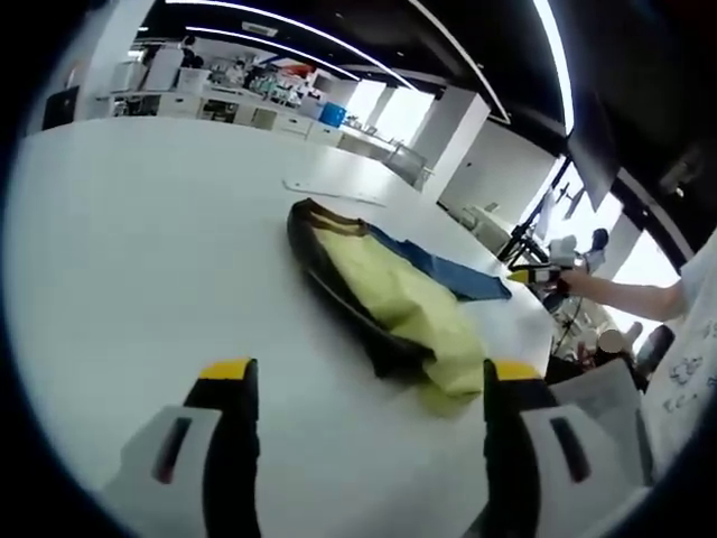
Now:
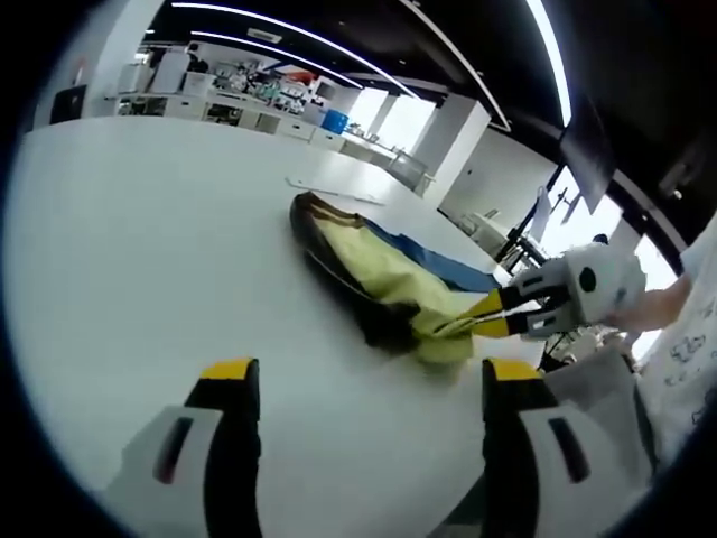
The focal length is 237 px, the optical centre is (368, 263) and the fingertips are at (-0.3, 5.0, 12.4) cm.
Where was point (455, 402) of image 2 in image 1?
[463, 429]
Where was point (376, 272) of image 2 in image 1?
[384, 293]
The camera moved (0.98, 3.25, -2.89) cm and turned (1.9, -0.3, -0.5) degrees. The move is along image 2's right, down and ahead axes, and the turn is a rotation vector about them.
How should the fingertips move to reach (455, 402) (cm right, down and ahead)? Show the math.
Same point in image 1: (463, 429)
Lens distortion: too large to triangulate
Depth ≈ 21.5 cm
Right of the camera ≈ 9.5 cm
Down from the camera ≈ 15.3 cm
From the fingertips = (right, down, depth) − fingertips = (9.5, 15.3, 21.5) − (-0.3, 5.0, 12.4) = (9.8, 10.3, 9.1) cm
Would closing now pinch that exact spot? no
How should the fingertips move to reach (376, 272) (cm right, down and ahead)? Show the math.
Same point in image 1: (384, 293)
Lens distortion: small
Corrected for the turn = (384, 293) rotated by (-1.9, 0.3, 0.5) degrees = (385, 301)
Shift in y = 301 − 272 = 29 px
Pixels from centre = 301 − 263 = 38 px
Depth = (focal length × move down − pixels from centre × move ahead) / shift = (237 × 3.25 − 38 × (-2.89)) / 29 = (770.25 − (-109.82)) / 29 = 880.07 / 29 = 30.3 cm
Right of the camera = (x − centre x) × depth / focal length = (376 − 368) × 30.3 / 237 = 1.0 cm
Down from the camera = (y − centre y) × depth / focal length = (272 − 263) × 30.3 / 237 = 1.2 cm
From the fingertips = (right, down, depth) − fingertips = (1.0, 1.2, 30.3) − (-0.3, 5.0, 12.4) = (1.3, -3.8, 17.9) cm
Would closing now pinch that exact spot? no
